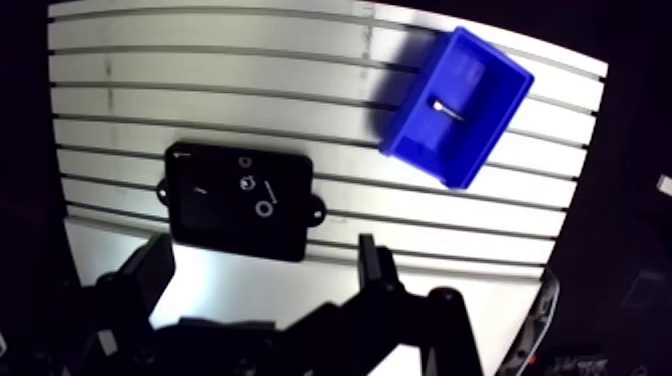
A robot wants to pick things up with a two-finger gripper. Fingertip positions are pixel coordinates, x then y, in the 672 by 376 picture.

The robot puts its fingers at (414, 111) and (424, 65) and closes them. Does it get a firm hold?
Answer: No

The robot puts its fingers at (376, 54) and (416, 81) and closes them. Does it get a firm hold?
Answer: No

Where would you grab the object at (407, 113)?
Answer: [[408, 76], [437, 86]]

